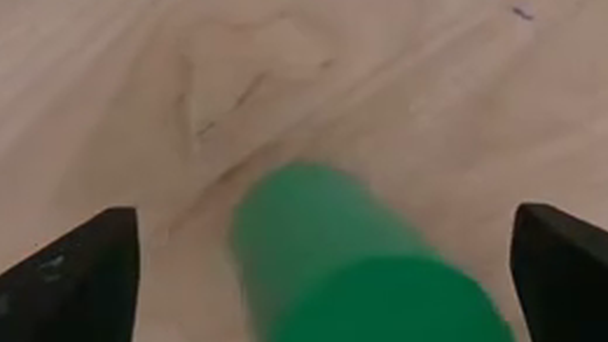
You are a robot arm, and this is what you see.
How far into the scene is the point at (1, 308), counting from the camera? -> 72 millimetres
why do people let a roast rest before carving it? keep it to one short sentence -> Resting helps the meat hold on to its juices when it's cut.
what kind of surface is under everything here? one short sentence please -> It's a light, wood-look surface with visible grain.
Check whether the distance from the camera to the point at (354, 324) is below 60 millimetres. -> no
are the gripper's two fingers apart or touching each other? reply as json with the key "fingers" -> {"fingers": "apart"}
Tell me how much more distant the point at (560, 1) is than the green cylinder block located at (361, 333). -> 58 millimetres
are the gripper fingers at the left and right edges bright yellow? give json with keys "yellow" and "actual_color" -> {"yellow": false, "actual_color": "black"}
